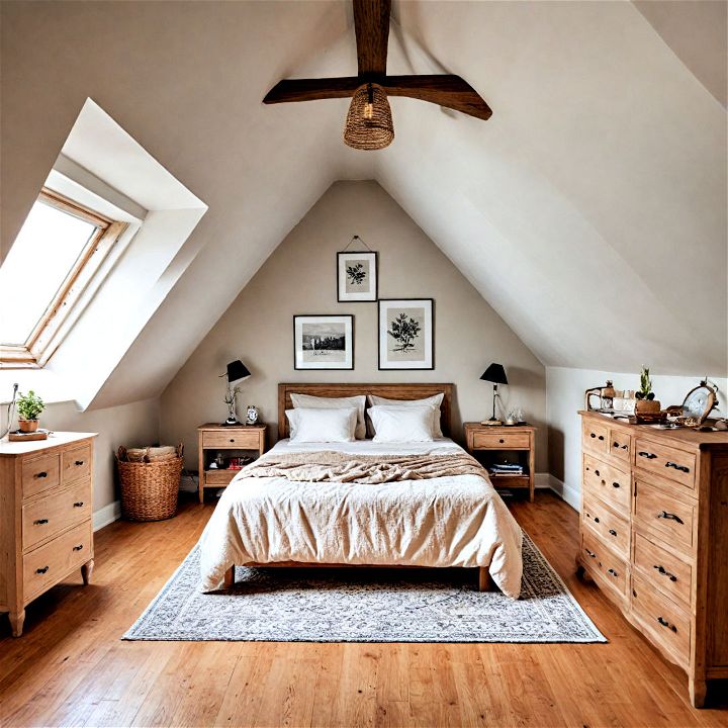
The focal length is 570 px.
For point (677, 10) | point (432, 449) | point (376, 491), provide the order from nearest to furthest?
point (677, 10) < point (376, 491) < point (432, 449)

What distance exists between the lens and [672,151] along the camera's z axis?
6.21 feet

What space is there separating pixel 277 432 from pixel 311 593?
2541mm

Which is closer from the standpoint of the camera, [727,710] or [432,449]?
[727,710]

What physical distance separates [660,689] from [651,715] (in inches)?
7.8

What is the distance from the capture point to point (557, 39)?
197 centimetres

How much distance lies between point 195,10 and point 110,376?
2.69 metres

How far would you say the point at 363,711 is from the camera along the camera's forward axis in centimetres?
208

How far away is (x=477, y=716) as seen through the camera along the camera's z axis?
6.73 ft

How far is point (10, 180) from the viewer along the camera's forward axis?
2.03 metres

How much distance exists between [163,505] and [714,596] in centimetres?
383

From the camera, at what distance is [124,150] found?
2.66m

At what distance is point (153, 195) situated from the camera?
329 centimetres

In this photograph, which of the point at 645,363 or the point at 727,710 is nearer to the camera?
the point at 727,710

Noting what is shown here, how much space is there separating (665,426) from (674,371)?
2.69 feet

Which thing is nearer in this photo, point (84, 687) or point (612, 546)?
point (84, 687)

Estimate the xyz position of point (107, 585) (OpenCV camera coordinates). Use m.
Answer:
(-1.46, 1.26, 3.21)

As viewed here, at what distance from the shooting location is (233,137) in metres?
3.04

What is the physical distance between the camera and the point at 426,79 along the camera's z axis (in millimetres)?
2773

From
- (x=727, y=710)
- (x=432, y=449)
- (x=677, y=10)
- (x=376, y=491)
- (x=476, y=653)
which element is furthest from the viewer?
(x=432, y=449)

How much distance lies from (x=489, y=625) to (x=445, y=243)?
3376 millimetres

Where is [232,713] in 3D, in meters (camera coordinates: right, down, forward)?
(-0.48, 1.27, 2.06)

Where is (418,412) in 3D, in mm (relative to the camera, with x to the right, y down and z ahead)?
(489, 434, 5109)
